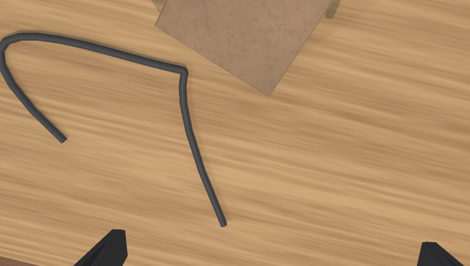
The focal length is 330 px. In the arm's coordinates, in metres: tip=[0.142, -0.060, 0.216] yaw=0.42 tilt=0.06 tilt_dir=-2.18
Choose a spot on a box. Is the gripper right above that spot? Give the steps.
Box: pixel (245, 34)
Where the gripper would land: (269, 114)
Offset right in the image ~ -0.016 m
Offset up in the image ~ 0.066 m
Image right, in the arm's axes = (cos(yaw), sin(yaw)) = (cos(0.42), sin(0.42)) = (0.913, 0.408)
Image up, in the arm's axes = (-sin(yaw), cos(yaw)) = (-0.408, 0.913)
Move = offset right * image right + offset up * image up = -0.016 * (0.913, 0.408) + 0.066 * (-0.408, 0.913) = (-0.042, 0.054) m
Target = tip + move = (0.142, -0.060) + (-0.042, 0.054) = (0.100, -0.006) m
Length of the move = sqrt((-0.042)**2 + 0.054**2) = 0.068 m
Lined up (within 0.02 m)? 0.068 >= 0.02, so no
